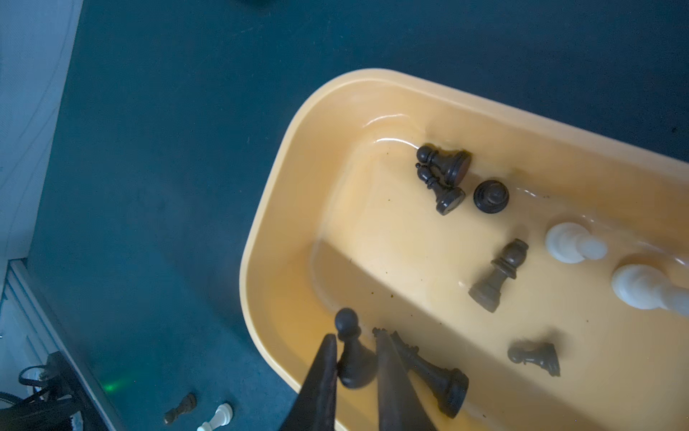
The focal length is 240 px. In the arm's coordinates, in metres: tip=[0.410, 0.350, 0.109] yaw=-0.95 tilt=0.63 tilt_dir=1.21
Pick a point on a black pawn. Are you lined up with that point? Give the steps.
Black pawn: at (352, 357)
Going straight down, the gripper lands at: (349, 350)
Offset right in the picture ≈ 0.004 m
Offset up in the picture ≈ 0.002 m
Picture right, in the arm's axes = (cos(yaw), sin(yaw)) = (cos(-0.95), sin(-0.95)) = (0.582, -0.813)
Picture up, in the arm's axes = (-sin(yaw), cos(yaw)) = (0.813, 0.582)
Move = offset right × picture right + offset up × picture up = 0.004 × (0.582, -0.813) + 0.002 × (0.813, 0.582) = (0.004, -0.002) m
Goal = tip + move = (0.410, 0.350) + (0.004, -0.002) = (0.414, 0.348) m
Distance to move = √(0.004² + (-0.002)²) = 0.004 m
Lined up (within 0.02 m)? 0.004 < 0.02, so yes
